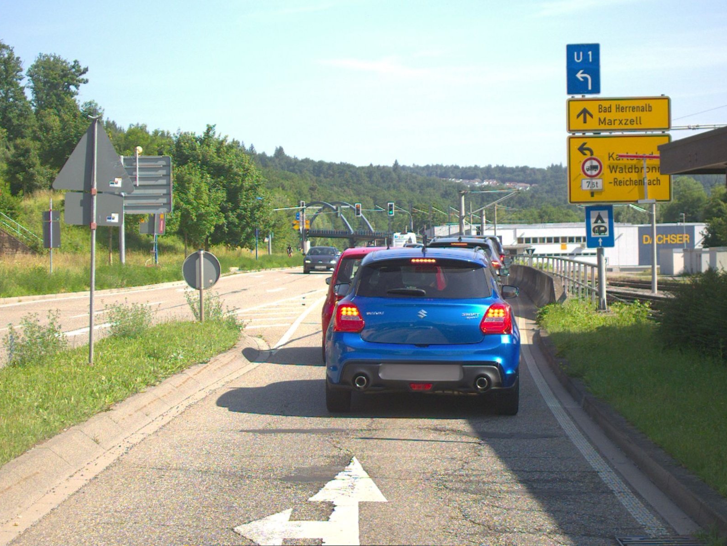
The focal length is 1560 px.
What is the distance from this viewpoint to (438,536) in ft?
26.3

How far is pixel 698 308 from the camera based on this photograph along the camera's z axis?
18.5m

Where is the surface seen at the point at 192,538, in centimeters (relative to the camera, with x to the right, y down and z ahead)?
(-86, 133, 783)

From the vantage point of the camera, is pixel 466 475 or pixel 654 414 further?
pixel 654 414

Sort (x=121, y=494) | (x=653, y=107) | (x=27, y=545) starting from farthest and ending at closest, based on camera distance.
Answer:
(x=653, y=107) > (x=121, y=494) > (x=27, y=545)

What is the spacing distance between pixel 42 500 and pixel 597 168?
19545 millimetres

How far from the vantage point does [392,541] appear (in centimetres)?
788

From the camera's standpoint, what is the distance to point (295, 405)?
14214 millimetres

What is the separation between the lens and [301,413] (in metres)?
13.6

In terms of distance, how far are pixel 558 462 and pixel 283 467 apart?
1.95 meters

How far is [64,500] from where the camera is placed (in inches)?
350

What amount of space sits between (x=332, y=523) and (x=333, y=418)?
489 centimetres

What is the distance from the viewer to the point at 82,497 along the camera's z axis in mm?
9083

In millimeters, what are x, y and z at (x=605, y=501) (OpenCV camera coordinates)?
(1428, 1340, 9233)

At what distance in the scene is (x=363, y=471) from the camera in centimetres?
1022

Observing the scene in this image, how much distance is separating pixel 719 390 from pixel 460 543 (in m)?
5.77

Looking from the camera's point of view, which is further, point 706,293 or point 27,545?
point 706,293

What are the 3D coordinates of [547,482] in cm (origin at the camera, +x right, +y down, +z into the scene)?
(117, 132, 991)

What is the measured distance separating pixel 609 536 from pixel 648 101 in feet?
65.0

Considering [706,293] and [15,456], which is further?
[706,293]

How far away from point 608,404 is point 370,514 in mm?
5222

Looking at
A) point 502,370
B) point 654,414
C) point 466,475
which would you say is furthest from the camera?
point 502,370

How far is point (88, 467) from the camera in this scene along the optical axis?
10.1 m
